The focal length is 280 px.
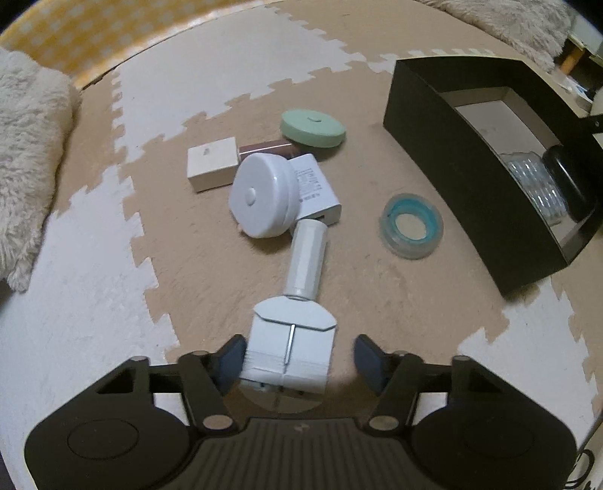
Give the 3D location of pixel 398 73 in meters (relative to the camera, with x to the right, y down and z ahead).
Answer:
(0.071, -0.145, 0.155)

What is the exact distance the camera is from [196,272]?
0.184 meters

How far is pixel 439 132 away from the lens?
0.155 meters

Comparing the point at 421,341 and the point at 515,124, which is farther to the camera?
the point at 515,124

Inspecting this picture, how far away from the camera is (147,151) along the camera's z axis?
0.223m

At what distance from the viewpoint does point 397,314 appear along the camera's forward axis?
0.169 metres

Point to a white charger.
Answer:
(317, 189)

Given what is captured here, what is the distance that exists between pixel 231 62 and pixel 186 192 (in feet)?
0.655

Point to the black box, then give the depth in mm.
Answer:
[471, 166], 144 mm

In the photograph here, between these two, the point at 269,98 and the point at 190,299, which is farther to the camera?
the point at 269,98

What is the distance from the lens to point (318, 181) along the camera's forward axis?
0.569ft

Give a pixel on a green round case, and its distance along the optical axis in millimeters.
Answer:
(313, 128), 184 millimeters

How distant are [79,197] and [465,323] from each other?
35.8 cm

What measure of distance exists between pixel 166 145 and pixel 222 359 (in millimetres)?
214

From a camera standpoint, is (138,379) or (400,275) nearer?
(138,379)

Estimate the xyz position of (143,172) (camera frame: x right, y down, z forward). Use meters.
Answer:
(-0.143, -0.093, 0.215)

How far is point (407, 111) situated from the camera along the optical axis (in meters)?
0.173

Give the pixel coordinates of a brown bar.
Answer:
[268, 149]

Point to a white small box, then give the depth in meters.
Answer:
[213,162], 0.187 meters

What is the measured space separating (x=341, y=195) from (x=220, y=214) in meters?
0.089

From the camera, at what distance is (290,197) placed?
5.99 inches

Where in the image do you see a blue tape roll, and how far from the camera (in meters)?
(411,226), 0.183 meters

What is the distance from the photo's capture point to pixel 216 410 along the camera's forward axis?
2.60 inches
